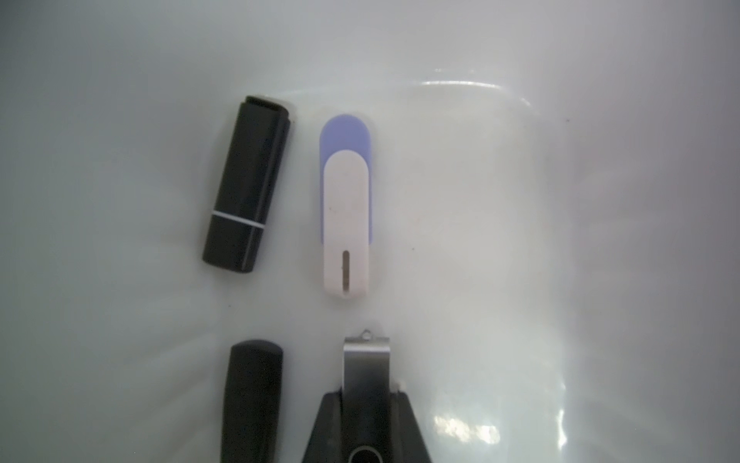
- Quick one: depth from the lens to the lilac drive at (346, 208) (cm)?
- Roughly 9.1 centimetres
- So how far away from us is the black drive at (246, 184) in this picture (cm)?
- Roughly 8.9 centimetres
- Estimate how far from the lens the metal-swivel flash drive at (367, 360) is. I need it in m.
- Roughly 0.090 metres
